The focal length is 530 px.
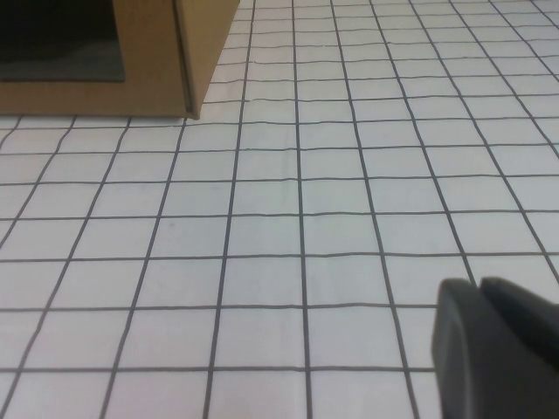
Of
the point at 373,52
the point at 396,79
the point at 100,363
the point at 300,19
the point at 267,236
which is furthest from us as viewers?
the point at 300,19

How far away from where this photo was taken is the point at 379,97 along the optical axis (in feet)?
1.543

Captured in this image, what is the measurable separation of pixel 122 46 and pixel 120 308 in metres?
0.218

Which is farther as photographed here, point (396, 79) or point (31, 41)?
point (396, 79)

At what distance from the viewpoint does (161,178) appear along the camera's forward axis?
1.275 ft

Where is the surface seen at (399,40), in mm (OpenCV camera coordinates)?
(135, -186, 563)

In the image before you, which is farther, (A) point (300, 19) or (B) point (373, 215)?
(A) point (300, 19)

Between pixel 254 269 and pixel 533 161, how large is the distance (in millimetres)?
227

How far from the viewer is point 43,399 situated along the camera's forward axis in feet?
0.836

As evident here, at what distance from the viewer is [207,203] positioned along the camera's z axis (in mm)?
364

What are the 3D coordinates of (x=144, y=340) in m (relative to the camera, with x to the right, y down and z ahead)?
(-0.067, 0.066, 0.278)

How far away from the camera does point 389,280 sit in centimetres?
30.4

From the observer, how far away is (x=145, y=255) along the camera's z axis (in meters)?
0.328

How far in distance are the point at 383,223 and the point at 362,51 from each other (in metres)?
0.270

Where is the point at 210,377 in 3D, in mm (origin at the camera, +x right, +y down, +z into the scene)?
(-31, 80, 260)

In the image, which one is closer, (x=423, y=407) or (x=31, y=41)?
(x=423, y=407)

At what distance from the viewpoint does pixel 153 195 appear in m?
0.373

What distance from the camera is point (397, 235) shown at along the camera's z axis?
33.3 centimetres

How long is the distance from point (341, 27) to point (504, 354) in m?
0.580

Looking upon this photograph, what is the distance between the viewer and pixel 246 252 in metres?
0.325

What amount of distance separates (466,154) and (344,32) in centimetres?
25.2

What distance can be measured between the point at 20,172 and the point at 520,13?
21.90 inches

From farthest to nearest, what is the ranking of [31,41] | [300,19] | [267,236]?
[300,19] → [31,41] → [267,236]
